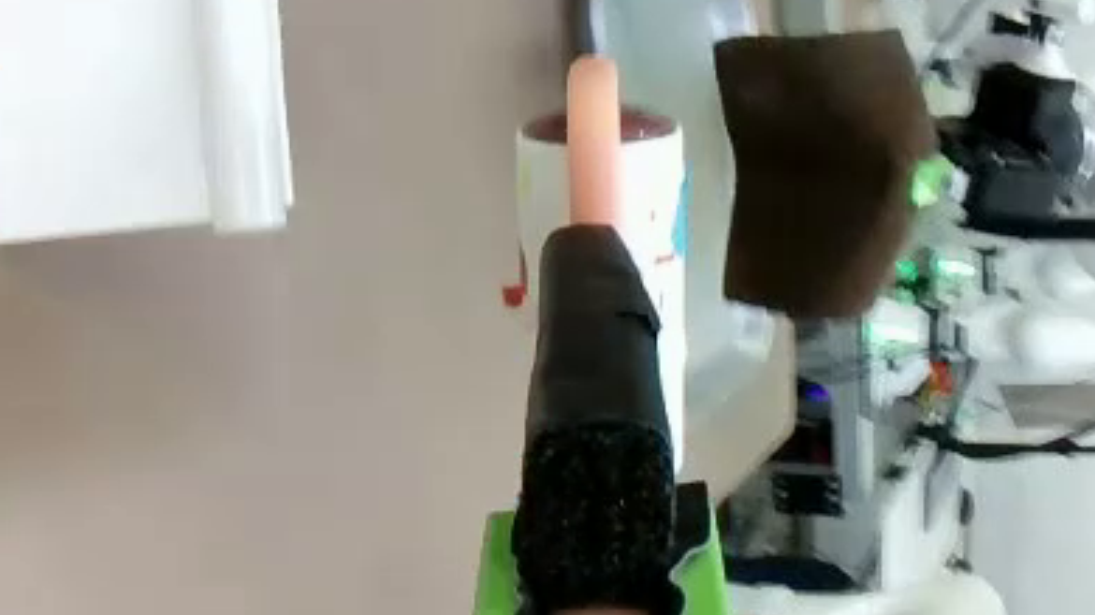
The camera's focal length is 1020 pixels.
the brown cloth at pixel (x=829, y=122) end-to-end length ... 0.155m
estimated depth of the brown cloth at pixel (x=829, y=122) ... 0.539m
